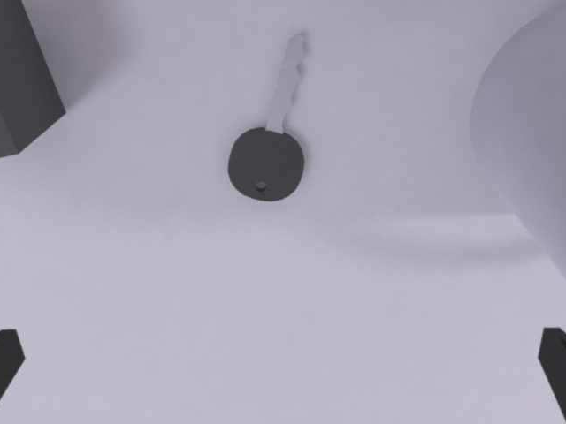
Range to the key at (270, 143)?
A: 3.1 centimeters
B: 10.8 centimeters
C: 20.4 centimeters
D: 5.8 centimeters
C
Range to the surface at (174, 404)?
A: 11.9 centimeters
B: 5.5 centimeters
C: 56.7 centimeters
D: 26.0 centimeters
D
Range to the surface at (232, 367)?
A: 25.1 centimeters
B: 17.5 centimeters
A
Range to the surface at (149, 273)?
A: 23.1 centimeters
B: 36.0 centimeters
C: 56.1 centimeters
A
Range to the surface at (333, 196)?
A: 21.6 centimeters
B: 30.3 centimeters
A
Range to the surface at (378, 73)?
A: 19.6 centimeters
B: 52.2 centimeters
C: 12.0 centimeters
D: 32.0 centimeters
A
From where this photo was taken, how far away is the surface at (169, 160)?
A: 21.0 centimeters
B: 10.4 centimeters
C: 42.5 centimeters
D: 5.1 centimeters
A
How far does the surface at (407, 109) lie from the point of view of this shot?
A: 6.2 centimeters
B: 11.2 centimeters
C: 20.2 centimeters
C
